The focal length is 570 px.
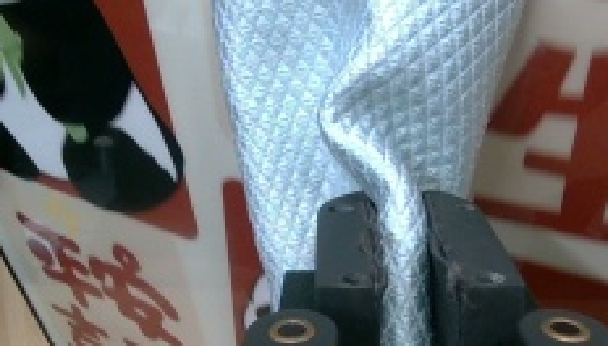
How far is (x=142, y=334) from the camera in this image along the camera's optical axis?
264 mm

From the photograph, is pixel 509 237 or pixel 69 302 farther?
pixel 69 302

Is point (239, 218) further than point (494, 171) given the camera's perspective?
Yes

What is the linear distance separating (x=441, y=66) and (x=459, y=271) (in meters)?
0.03

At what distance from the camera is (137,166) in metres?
0.20

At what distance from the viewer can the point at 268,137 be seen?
0.11 metres

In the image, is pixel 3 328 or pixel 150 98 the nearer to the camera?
pixel 150 98

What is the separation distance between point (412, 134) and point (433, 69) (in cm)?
1.1

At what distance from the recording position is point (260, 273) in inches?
7.44

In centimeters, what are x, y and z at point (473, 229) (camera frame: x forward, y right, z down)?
(8.5, 2.6, 0.9)

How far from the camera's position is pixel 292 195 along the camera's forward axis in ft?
0.37

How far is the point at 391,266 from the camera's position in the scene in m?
0.09

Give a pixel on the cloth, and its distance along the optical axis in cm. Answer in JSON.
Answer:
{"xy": [370, 61], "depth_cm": 8.7}

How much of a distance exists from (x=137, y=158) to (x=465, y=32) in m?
0.14

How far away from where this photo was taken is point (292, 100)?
107 millimetres

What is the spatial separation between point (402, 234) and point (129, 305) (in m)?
0.20

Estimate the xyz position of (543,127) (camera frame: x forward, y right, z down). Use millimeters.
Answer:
(110, 48, -9)

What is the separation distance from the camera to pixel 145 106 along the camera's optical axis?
177 mm
